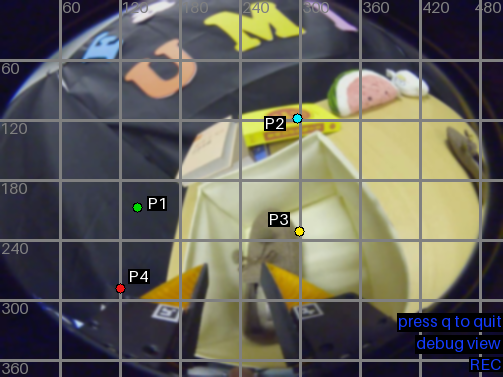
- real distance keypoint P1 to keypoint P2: 845mm.
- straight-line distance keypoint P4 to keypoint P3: 923mm.
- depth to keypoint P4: 500mm.
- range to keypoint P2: 414mm.
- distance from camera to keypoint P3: 288mm.
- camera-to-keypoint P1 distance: 719mm.
